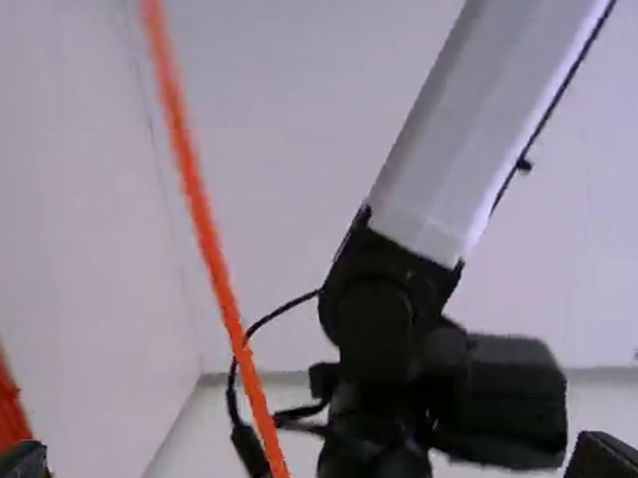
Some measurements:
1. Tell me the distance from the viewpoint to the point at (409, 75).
29.4 inches from the camera.
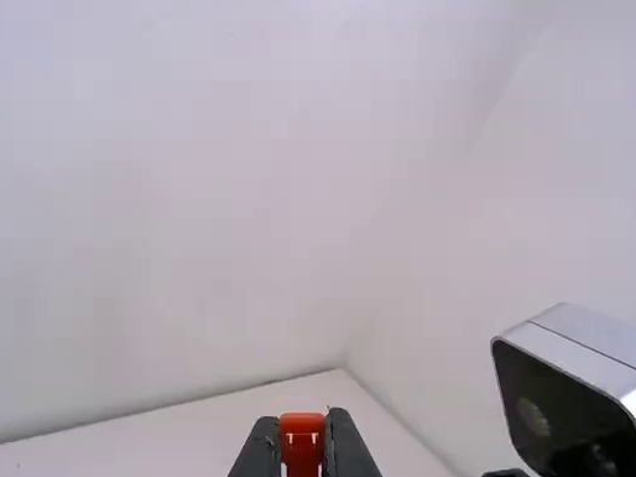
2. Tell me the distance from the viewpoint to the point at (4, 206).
15.9 inches from the camera.
